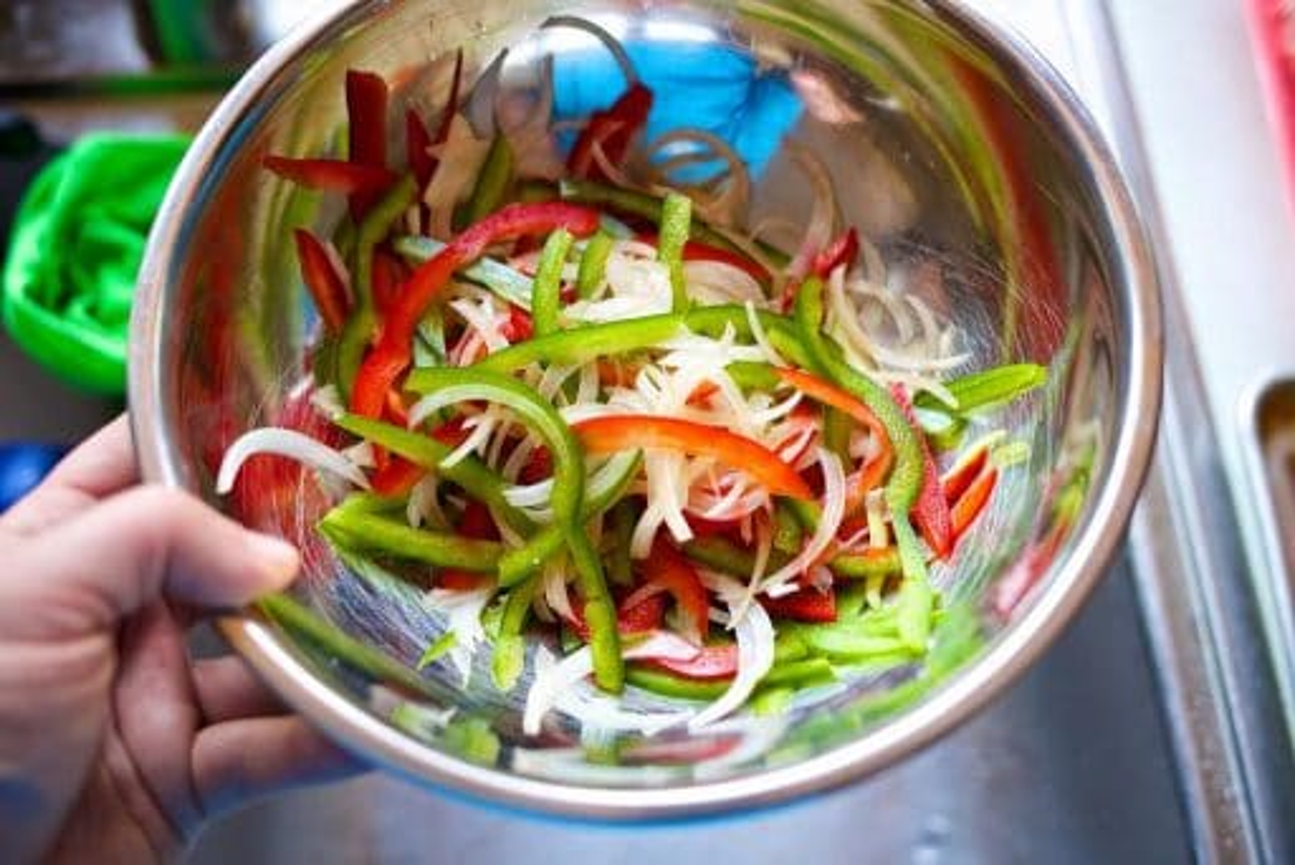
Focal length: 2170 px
Prompt: How much is the width of the sliced vegetable at 691,443?
Response: 8 mm.

Prompt: Could you tell me how far apart the sliced vegetable at 691,443 and the sliced white onion at 585,666 really are?
Response: 61 mm.

